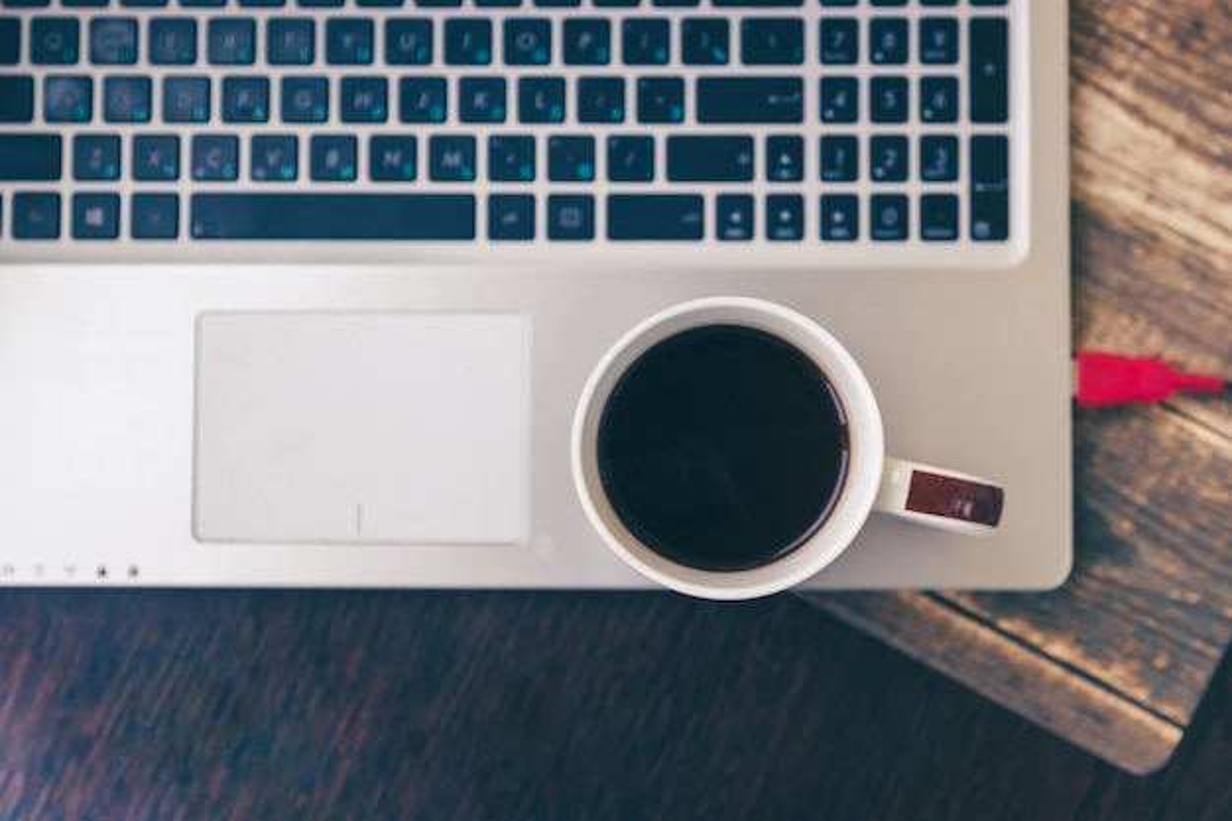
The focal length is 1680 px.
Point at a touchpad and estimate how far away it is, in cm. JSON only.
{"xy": [359, 428], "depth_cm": 51.8}
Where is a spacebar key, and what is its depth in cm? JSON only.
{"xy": [333, 217], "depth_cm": 51.6}
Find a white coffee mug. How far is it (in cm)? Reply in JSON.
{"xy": [746, 451], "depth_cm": 51.3}
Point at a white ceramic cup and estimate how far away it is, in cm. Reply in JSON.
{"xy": [849, 495], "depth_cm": 48.8}
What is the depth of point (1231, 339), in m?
0.541
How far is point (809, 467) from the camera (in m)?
0.509
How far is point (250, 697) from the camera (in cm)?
55.2
